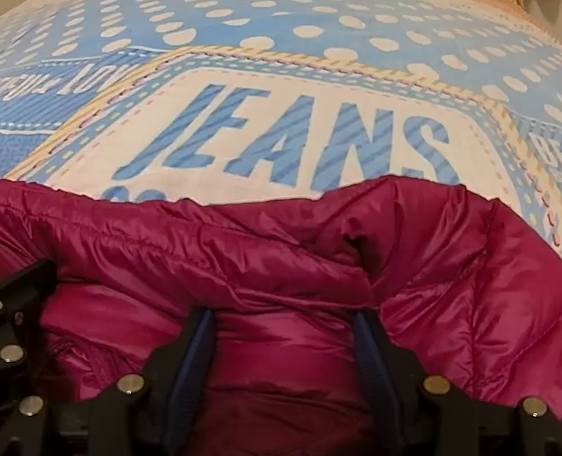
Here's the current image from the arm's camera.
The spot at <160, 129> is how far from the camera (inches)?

7.5in

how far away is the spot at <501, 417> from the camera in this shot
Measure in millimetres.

64mm

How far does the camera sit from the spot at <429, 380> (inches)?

2.9in

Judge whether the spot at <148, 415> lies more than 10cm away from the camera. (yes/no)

no

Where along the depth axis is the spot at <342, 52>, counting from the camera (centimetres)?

27.5cm

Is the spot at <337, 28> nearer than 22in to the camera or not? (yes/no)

yes

